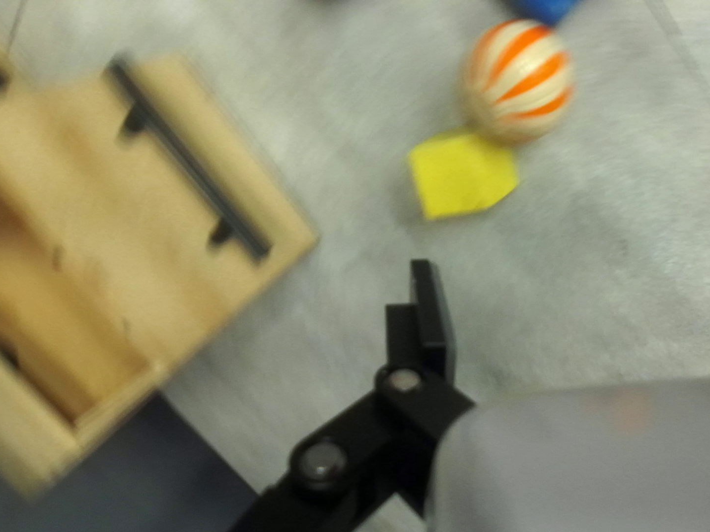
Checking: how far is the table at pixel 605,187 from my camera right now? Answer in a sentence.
In camera coordinates, the table at pixel 605,187 has a depth of 10.7 inches.
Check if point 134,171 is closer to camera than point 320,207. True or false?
True
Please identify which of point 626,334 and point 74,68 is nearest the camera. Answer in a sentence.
In the comparison between point 626,334 and point 74,68, the closer to the camera is point 626,334.
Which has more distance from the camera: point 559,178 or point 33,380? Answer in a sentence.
In this photo, of point 33,380 and point 559,178, the more distant one is point 33,380.
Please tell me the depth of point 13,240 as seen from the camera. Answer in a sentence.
From the viewpoint of this photo, point 13,240 is 16.0 inches away.
